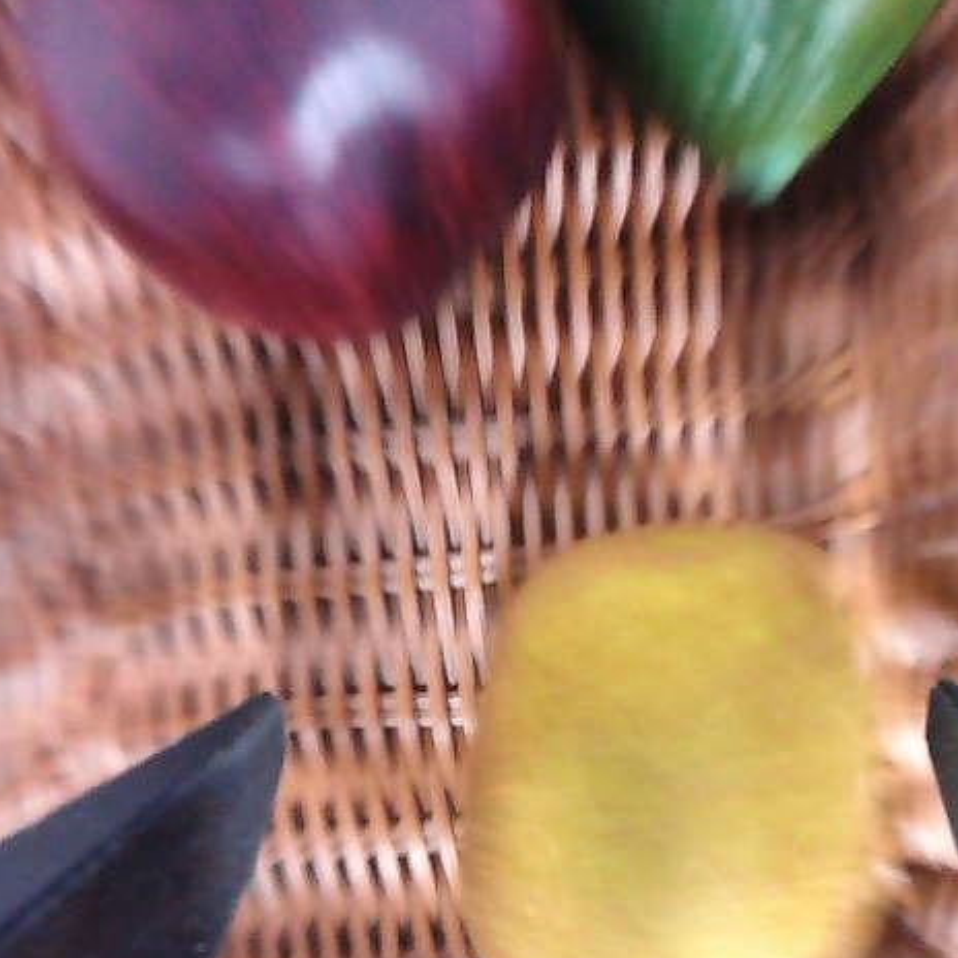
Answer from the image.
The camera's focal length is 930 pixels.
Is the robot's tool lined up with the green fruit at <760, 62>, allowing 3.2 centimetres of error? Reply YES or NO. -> NO.
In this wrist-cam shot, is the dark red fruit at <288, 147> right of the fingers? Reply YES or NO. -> NO.
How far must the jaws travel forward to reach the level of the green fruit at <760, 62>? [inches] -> 0.5 inches.
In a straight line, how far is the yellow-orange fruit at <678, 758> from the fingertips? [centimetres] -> 1.7 centimetres.
